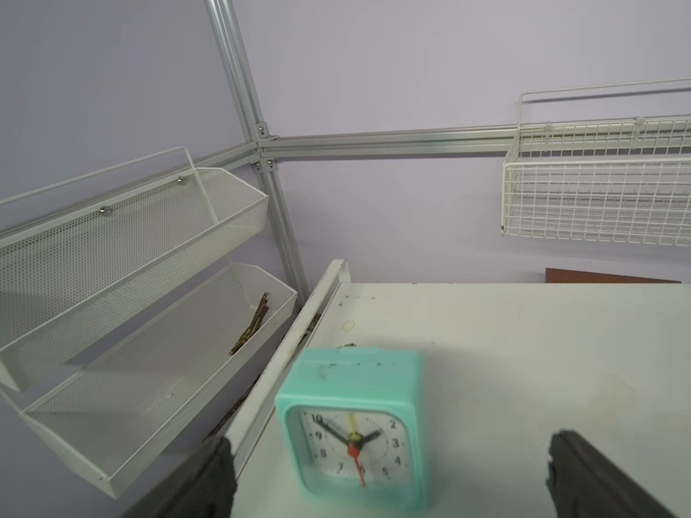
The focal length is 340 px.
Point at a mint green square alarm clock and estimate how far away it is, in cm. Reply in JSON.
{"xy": [349, 401], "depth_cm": 13.2}
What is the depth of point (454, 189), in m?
0.570
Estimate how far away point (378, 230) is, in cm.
67.3
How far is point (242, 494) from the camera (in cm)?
16.8
